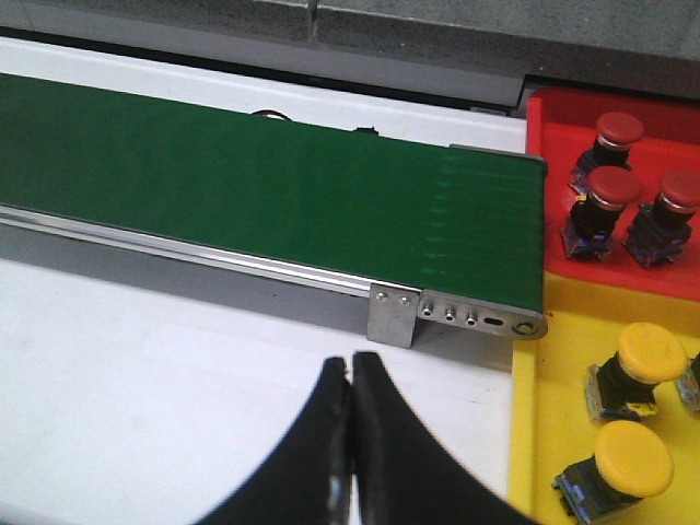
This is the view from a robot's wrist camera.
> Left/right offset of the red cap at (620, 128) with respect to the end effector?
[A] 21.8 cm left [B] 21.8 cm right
[B]
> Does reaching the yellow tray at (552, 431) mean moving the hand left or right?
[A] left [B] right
[B]
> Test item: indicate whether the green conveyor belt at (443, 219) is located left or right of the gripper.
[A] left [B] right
[B]
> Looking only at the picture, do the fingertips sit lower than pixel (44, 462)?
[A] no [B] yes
[A]
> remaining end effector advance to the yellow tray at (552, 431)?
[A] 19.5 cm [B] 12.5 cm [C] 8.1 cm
[A]
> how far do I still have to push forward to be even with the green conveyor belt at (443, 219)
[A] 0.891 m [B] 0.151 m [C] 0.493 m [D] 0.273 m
[D]
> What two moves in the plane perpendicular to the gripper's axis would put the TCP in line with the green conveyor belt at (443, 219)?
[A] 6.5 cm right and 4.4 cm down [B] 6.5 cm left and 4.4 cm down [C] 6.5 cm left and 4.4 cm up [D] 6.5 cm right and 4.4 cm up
[A]
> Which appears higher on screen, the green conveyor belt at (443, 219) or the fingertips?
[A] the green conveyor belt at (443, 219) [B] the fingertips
[A]
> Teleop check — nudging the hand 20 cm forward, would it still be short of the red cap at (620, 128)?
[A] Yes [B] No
[A]
